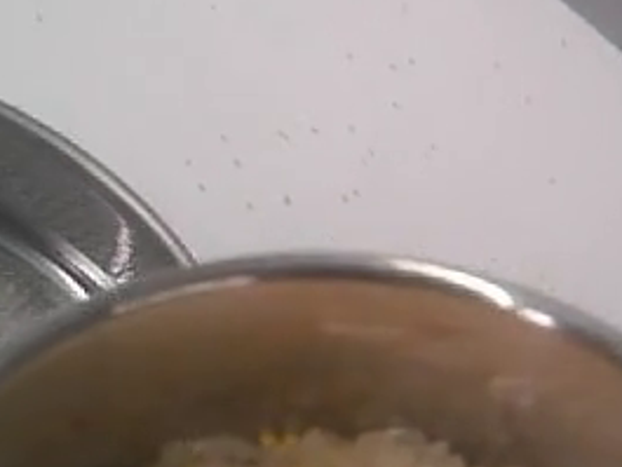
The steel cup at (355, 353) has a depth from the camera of 101 millimetres.
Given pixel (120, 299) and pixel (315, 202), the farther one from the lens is pixel (315, 202).
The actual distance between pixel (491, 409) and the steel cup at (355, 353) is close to 13 millimetres.
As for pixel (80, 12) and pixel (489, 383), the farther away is pixel (80, 12).
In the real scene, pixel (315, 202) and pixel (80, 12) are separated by 99 millimetres, point to point.
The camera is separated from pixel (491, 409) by 101 millimetres.
